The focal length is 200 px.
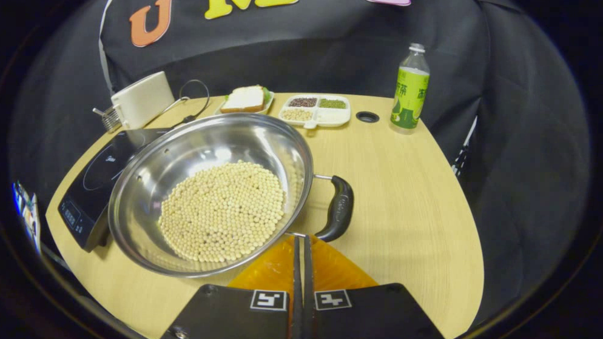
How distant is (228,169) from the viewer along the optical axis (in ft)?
0.930

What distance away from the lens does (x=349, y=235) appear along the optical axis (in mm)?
213

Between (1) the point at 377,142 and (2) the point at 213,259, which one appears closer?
(2) the point at 213,259

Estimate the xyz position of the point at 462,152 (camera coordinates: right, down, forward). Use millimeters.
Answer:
(809, -86, 730)

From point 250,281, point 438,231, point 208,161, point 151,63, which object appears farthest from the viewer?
point 151,63

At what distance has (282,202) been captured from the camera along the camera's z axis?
232 mm

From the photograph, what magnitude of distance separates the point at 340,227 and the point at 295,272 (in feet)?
0.211

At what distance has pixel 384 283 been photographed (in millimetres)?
161

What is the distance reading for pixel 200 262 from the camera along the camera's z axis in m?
0.169

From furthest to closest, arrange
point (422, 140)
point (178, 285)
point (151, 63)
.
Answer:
point (151, 63) > point (422, 140) > point (178, 285)

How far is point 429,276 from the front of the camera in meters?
0.154

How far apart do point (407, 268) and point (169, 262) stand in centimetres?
26.0

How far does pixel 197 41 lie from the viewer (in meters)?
0.511

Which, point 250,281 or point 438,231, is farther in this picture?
point 438,231

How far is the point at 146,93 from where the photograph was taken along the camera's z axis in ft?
1.487

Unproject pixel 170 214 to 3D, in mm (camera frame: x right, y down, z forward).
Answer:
(-182, 73, 221)

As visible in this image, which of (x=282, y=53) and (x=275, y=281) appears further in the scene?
(x=282, y=53)

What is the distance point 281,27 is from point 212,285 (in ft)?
2.389

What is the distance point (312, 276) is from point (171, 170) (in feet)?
0.938

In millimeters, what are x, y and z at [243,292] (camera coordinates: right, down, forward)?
(-25, 61, 66)

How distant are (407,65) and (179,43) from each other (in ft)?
2.641

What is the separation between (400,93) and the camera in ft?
1.031

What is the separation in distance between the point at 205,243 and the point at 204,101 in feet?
1.925
